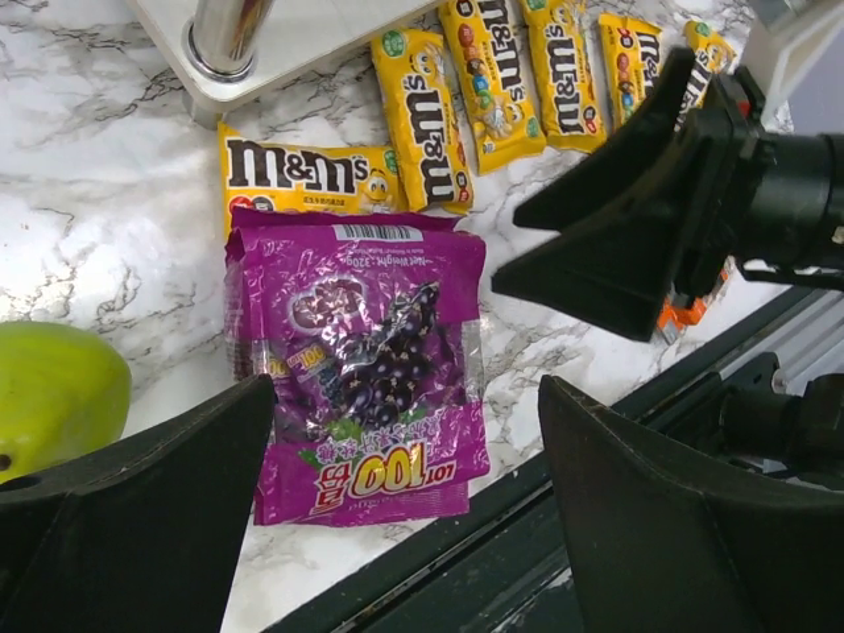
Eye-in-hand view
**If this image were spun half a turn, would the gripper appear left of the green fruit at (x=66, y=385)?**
yes

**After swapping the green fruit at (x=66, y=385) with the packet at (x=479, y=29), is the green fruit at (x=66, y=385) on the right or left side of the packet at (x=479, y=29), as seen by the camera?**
right

